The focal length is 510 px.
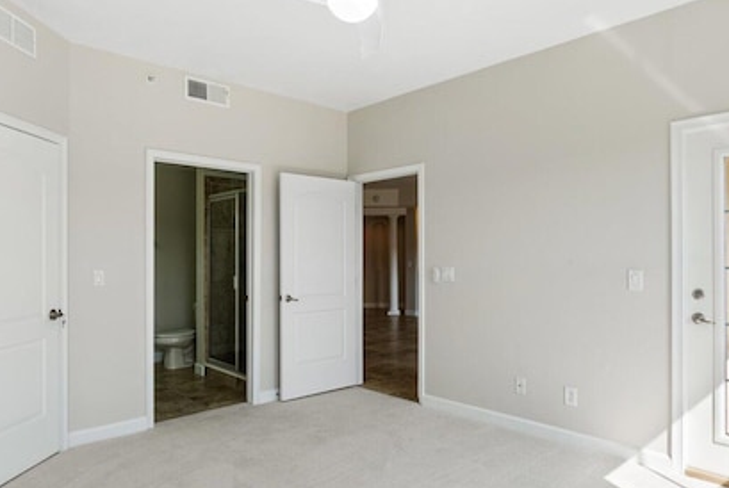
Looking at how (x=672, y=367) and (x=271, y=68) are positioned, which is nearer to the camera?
(x=672, y=367)

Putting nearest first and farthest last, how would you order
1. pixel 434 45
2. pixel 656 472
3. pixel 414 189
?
1. pixel 656 472
2. pixel 434 45
3. pixel 414 189

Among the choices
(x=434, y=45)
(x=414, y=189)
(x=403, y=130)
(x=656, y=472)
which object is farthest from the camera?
(x=414, y=189)

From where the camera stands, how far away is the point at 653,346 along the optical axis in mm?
3135

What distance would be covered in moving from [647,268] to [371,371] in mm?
3381

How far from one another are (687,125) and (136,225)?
3.75 m

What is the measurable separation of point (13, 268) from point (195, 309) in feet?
10.6

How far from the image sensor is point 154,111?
3.95 meters

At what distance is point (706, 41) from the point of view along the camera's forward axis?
9.68 ft

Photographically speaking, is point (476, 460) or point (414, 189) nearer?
point (476, 460)

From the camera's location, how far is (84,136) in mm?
3623

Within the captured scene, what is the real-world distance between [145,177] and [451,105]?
2.51 m

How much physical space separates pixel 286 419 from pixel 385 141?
104 inches

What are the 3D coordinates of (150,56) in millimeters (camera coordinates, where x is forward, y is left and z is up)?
(3804, 1585, 1393)

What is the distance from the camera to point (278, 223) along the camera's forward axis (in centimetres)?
462

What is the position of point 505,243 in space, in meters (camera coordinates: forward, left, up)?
(3.90, -1.07, 0.01)

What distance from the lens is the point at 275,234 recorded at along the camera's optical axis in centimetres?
468

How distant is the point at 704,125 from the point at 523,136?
1163 mm

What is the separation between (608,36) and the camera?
10.9ft

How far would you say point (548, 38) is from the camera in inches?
138

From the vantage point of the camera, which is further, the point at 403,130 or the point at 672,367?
the point at 403,130

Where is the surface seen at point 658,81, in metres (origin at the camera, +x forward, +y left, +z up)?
(3.13, -1.80, 0.99)

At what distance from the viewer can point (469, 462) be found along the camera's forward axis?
3.23m
